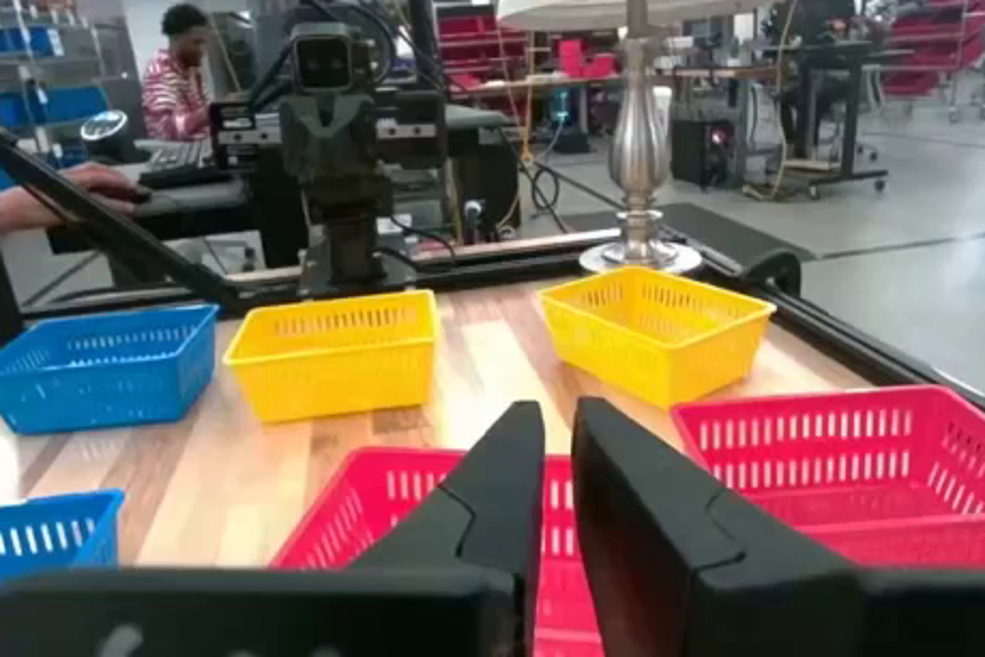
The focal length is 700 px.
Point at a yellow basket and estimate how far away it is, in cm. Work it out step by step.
Location: (329, 357)
Opposite edges: (233, 369), (434, 345)
Size in the image = sqrt((434 - 233)^2 + (369 - 345)^2) = 202 px
Physical size ≈ 14.2 cm
Depth = focal length * physical size / size in the image = 700 * 14.2 / 202 = 49.2 cm
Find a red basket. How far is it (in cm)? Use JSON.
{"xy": [883, 469], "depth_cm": 38.2}
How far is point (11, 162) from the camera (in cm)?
60.4
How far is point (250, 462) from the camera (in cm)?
46.4
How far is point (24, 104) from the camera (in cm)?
320.3
